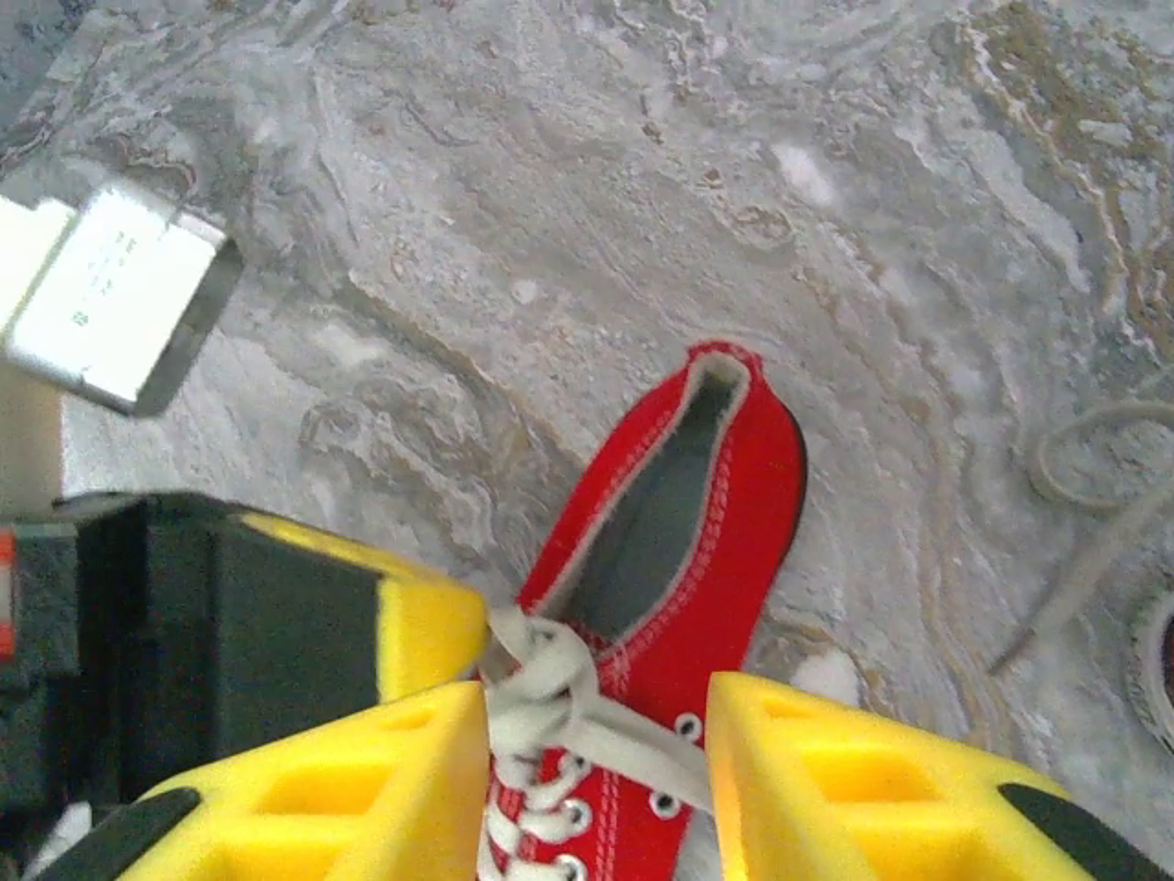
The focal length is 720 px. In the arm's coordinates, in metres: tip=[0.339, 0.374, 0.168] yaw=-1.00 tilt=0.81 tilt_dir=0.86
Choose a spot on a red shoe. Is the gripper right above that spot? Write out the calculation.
Red shoe: pixel (642, 597)
Going straight down, the gripper lands at: (730, 691)
Offset right in the picture ≈ -0.014 m
Offset up in the picture ≈ 0.024 m
Picture right, in the arm's axes = (cos(yaw), sin(yaw)) = (cos(-1.00), sin(-1.00)) = (0.540, -0.841)
Picture up, in the arm's axes = (-sin(yaw), cos(yaw)) = (0.841, 0.540)
Move = offset right × picture right + offset up × picture up = -0.014 × (0.540, -0.841) + 0.024 × (0.841, 0.540) = (0.013, 0.025) m
Target = tip + move = (0.339, 0.374) + (0.013, 0.025) = (0.352, 0.399) m
Length of the move = √(0.013² + 0.025²) = 0.028 m
Lined up (within 0.02 m)? 0.028 ≥ 0.02, so no
